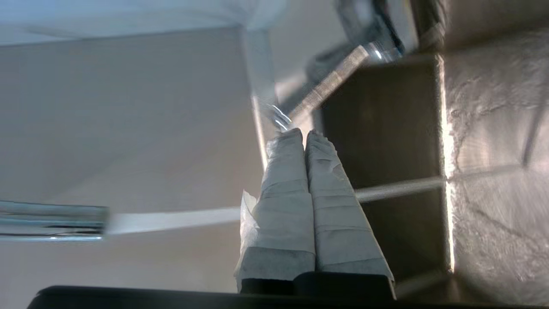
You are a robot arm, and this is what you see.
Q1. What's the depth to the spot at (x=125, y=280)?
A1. Approximately 54.8 centimetres.

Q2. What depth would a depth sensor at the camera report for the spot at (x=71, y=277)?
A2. Maybe 52.6 centimetres.

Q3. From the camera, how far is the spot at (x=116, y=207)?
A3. Looks like 53.4 centimetres.

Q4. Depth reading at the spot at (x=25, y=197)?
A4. Roughly 49.6 centimetres from the viewpoint.

